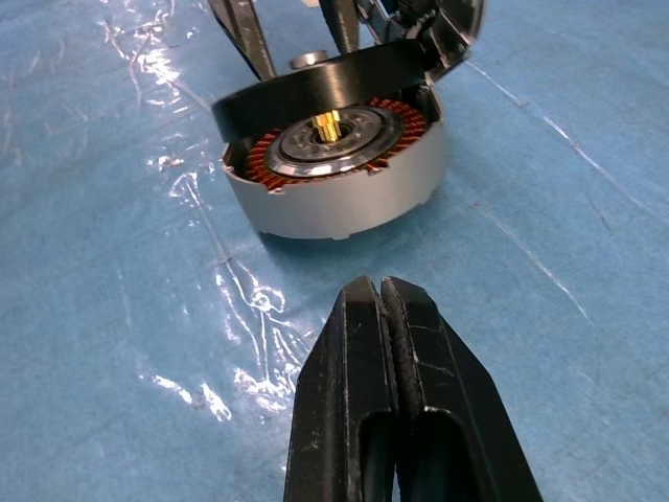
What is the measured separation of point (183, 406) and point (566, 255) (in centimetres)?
15.9

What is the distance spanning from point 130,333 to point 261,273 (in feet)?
0.19

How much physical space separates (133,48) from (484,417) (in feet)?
1.16

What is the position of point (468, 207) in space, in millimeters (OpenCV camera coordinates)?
(63, -20, 185)

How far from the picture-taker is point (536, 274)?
163mm

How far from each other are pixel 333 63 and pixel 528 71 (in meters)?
0.16

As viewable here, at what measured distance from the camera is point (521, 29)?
26.6 centimetres

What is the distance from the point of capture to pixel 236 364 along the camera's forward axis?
15.6cm

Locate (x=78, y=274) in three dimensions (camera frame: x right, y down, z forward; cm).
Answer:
(-11.5, 1.1, 19.1)

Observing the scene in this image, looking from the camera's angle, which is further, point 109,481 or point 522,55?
point 522,55

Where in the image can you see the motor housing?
(335, 200)

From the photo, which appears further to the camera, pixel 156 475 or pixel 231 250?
pixel 231 250

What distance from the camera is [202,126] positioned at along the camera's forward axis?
247 millimetres

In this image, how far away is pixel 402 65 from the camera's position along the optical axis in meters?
0.14

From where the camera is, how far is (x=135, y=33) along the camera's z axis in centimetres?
32.6

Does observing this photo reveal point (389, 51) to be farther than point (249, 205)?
No

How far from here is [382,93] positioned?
0.14 m

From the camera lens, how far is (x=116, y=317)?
0.572ft
